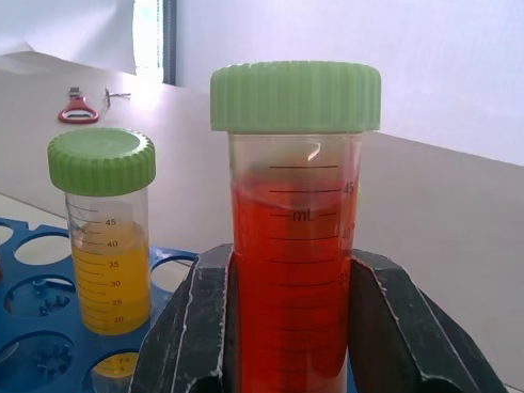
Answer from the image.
Q: Verify: width of the green cap at pixel (96,161) > 1 centimeter?
A: yes
